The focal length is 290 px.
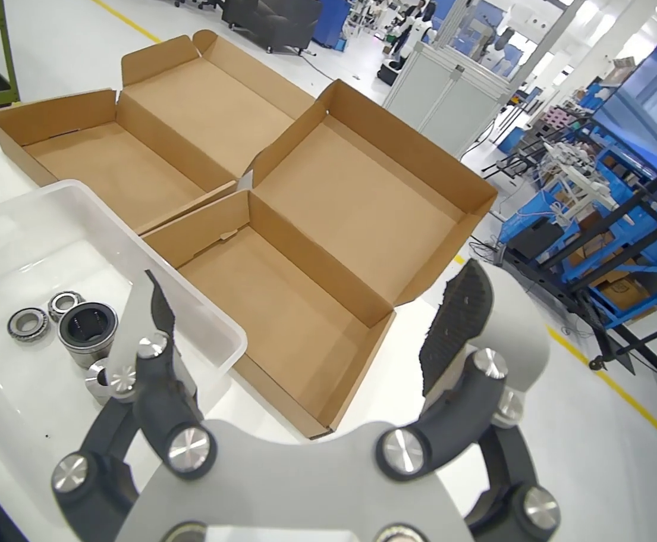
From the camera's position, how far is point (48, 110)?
0.394 m

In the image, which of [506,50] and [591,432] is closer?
[591,432]

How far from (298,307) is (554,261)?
6.816 ft

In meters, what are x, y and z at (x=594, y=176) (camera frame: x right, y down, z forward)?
(1.714, -0.602, 1.774)

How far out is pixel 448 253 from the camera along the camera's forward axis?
16.62 inches

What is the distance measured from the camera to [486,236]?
2.272 m

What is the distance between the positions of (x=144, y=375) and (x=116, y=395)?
0.44 inches

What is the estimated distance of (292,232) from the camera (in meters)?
0.464

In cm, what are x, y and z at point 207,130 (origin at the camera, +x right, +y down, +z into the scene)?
(-22.6, -25.9, 49.3)

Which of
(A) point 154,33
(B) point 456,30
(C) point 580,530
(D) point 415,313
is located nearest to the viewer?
(D) point 415,313

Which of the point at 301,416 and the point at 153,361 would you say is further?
the point at 301,416

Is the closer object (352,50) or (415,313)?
(415,313)

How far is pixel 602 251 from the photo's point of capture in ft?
5.945

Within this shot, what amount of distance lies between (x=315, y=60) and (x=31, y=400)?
3.840 m

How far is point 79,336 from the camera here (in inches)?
10.58

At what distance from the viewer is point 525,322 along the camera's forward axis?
0.082 m

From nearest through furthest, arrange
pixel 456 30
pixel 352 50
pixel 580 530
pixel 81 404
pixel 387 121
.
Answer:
pixel 81 404, pixel 387 121, pixel 580 530, pixel 456 30, pixel 352 50

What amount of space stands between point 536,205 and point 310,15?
2.736 m

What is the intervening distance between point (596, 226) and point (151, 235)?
2194mm

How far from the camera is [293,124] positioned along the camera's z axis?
17.29 inches

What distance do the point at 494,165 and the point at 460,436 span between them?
3756 millimetres

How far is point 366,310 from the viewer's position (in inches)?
18.50

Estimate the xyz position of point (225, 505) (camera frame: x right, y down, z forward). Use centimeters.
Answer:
(-1.9, 4.3, 5.1)
